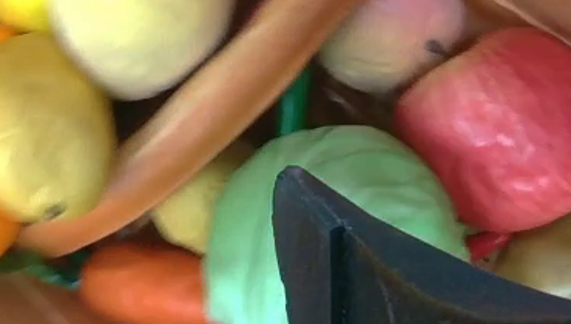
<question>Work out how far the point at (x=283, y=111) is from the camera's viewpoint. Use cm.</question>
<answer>About 31.8 cm from the camera.</answer>
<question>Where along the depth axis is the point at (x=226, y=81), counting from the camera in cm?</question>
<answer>I'd say 25.9 cm.</answer>
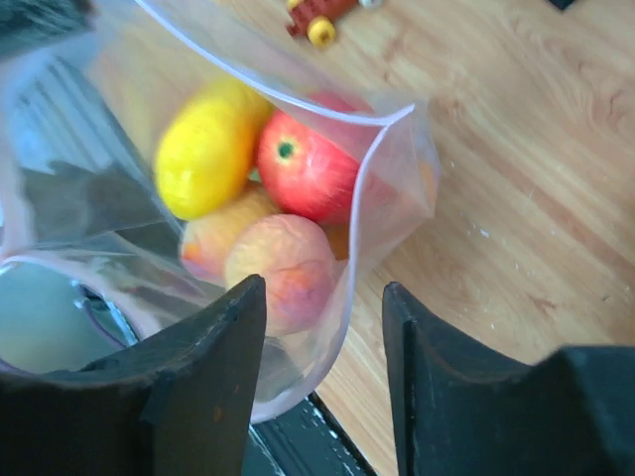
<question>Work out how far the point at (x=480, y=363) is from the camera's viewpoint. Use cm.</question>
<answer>About 7.4 cm from the camera.</answer>
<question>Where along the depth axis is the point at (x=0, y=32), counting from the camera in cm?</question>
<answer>I'd say 12.6 cm.</answer>
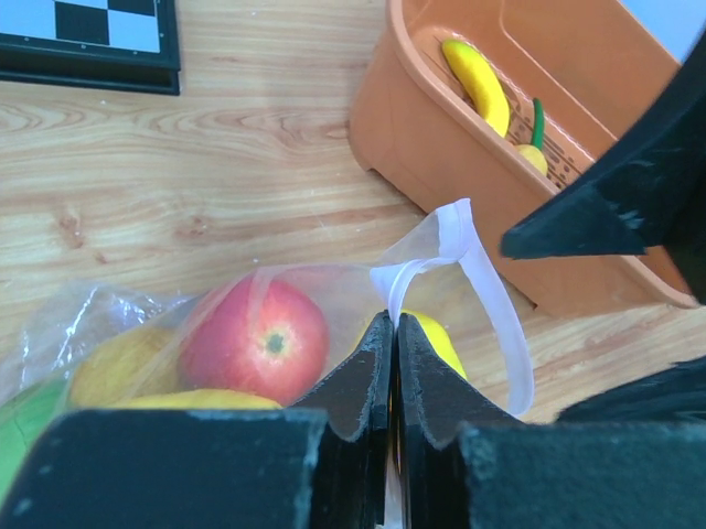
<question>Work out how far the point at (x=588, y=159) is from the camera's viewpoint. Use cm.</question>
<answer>About 59.2 cm from the camera.</answer>
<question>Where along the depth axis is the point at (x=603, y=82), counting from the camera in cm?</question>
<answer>I'd say 52.2 cm.</answer>
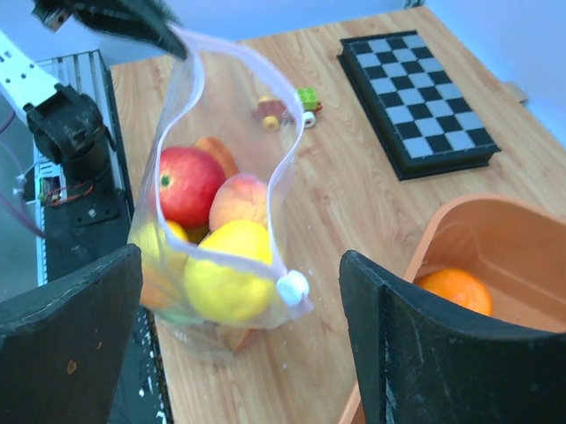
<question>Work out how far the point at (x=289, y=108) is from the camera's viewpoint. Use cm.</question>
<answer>About 24.9 cm from the camera.</answer>
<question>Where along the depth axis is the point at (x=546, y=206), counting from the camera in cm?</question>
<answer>I'd say 60.0 cm.</answer>
